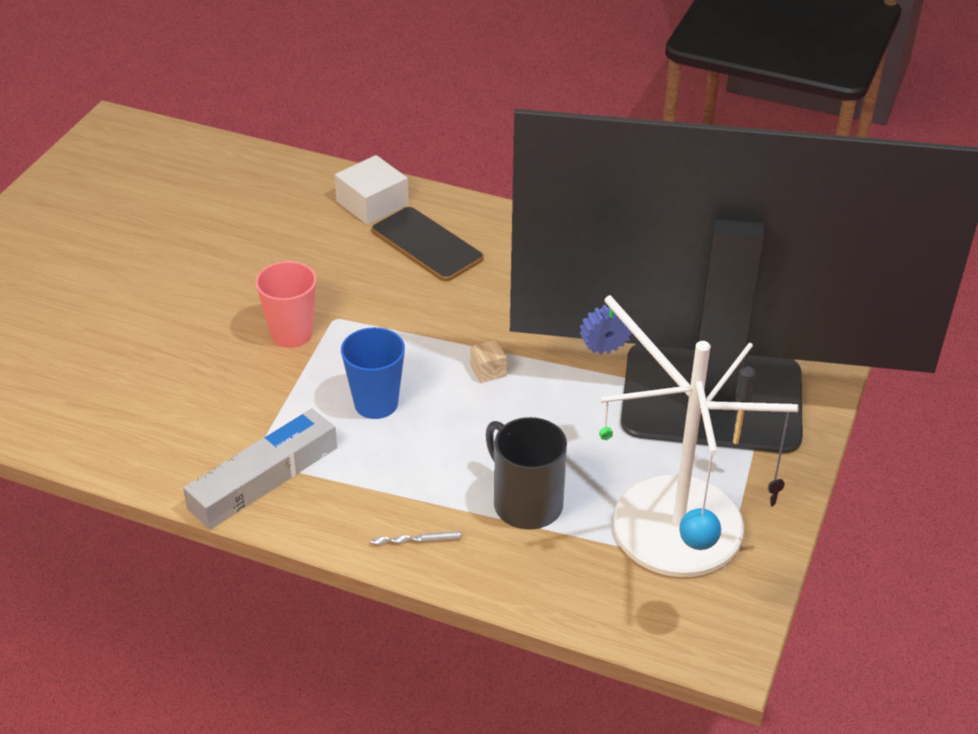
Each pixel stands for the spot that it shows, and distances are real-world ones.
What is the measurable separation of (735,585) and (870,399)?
1.527 metres

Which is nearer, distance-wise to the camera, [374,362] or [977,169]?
[977,169]

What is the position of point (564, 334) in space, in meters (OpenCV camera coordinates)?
(0.092, -0.039, 1.821)

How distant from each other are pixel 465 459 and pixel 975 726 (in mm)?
1205

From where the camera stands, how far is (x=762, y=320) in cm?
176.2

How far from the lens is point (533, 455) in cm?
173.1

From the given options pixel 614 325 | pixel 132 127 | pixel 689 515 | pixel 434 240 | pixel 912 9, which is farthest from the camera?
pixel 912 9

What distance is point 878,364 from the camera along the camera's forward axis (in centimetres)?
178.2

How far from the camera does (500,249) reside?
2080 mm

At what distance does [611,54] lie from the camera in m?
4.060

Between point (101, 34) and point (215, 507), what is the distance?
108.92 inches

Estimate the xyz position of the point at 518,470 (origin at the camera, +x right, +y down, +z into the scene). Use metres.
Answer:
(0.033, 0.113, 1.639)

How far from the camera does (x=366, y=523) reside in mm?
1707

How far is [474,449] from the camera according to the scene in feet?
5.888

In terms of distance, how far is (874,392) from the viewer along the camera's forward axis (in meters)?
3.086

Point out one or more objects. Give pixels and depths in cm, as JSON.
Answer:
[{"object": "phone", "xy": [427, 244], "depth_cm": 207.5}, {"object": "cup", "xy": [374, 370], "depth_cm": 176.1}]

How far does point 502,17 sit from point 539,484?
2780 millimetres

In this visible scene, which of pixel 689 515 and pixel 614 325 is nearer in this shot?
pixel 689 515
